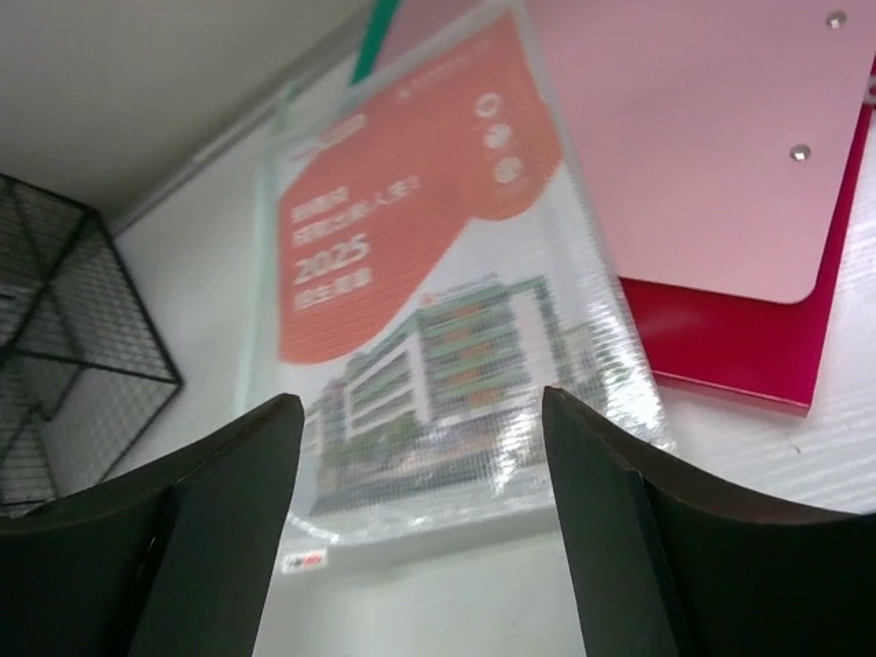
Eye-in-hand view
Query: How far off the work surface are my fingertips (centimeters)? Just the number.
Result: 17.5
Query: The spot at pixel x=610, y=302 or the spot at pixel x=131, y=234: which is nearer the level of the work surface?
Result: spot at pixel x=131, y=234
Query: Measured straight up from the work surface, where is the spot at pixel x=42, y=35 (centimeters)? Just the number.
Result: 14.7
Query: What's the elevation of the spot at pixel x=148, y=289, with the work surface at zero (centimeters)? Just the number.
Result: 0.0
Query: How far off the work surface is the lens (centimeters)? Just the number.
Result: 30.3
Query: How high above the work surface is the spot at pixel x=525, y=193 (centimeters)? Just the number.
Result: 3.3
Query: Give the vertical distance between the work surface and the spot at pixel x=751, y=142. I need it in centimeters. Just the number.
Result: 3.1
